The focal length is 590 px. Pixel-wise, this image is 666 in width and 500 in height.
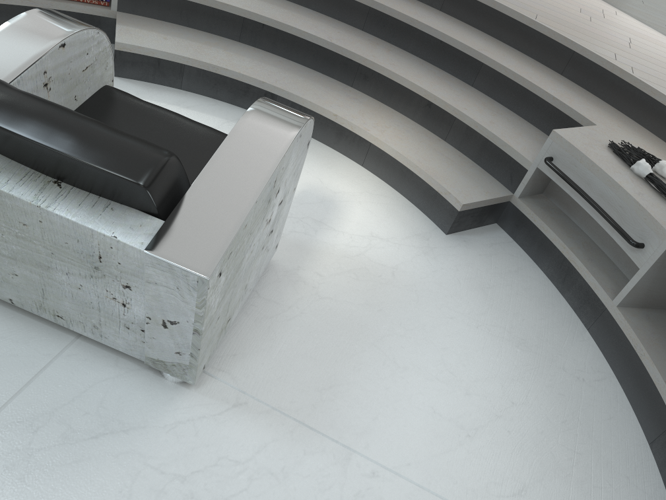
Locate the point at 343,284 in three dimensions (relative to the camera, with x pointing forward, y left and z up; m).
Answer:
(2.13, -0.04, -0.12)

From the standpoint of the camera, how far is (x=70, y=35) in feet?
5.07

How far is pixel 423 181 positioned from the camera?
8.51ft

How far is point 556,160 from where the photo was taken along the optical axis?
245cm

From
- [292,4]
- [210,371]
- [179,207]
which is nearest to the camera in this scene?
[179,207]

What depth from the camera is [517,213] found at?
2659 millimetres

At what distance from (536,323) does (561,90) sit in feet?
4.14

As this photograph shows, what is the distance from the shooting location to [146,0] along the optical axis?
2.85m

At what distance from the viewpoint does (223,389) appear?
5.43 feet

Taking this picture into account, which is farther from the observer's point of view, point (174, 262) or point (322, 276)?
point (322, 276)

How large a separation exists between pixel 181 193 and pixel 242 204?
151mm

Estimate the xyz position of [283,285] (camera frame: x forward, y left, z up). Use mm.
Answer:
(2032, 172, -123)

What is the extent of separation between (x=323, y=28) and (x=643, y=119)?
1.65 m

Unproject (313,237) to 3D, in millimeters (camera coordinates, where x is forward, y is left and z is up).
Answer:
(2279, 75, 49)

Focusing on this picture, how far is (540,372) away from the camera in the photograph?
209 centimetres

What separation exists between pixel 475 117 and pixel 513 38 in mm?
730

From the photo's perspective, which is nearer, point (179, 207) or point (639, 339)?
point (179, 207)

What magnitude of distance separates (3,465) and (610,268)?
2.22 metres

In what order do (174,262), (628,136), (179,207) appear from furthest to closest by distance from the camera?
(628,136) → (179,207) → (174,262)

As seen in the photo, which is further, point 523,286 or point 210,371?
point 523,286

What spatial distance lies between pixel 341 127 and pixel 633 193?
1.28m

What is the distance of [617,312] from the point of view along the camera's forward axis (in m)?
2.22

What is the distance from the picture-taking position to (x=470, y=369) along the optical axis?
200 cm
